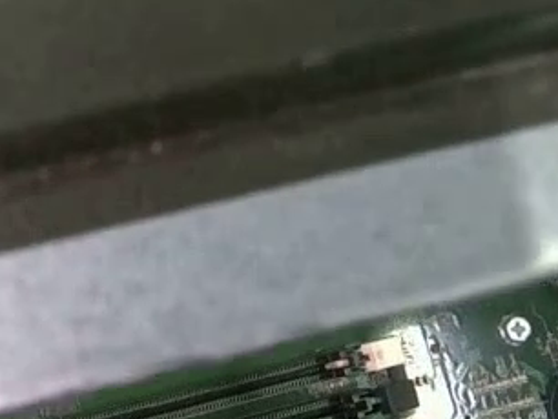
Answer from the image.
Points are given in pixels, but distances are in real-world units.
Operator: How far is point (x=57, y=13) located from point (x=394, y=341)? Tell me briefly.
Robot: Around 0.149 m.
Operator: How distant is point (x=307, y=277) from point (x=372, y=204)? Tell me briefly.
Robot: That's roughly 0.005 m.
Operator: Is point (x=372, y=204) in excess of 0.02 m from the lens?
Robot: Yes.
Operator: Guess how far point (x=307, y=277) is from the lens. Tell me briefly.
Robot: 0.032 m.
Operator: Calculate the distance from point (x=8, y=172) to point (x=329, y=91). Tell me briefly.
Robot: 0.015 m
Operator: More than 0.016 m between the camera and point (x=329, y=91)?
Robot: Yes.
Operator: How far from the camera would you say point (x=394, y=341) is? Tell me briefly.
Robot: Depth: 0.170 m.
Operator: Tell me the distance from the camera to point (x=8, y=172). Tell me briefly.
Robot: About 0.030 m from the camera.
